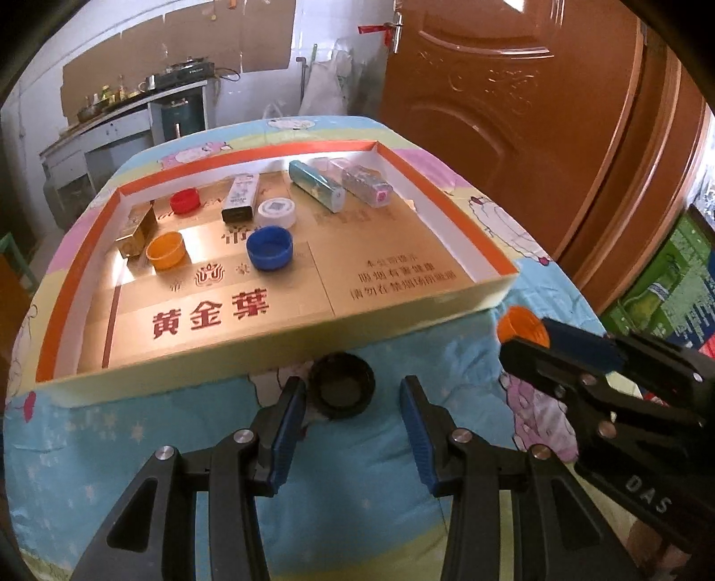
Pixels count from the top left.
what is distance of the surface at 297,88 to the camera
(in centimeters) Roughly is fine. Digits only. -> 140
what is distance of the surface at 353,99 to the camera
(in centimeters) Roughly is fine. Digits only. -> 119
what is distance of the surface at 180,254 to the camera
(in centimeters) Roughly is fine. Digits only. -> 16
what is distance of the surface at 246,144 to the camera
(in centimeters) Roughly is fine. Digits only. -> 33
what is distance of the surface at 581,267 to the camera
(in centimeters) Roughly is fine. Digits only. -> 42
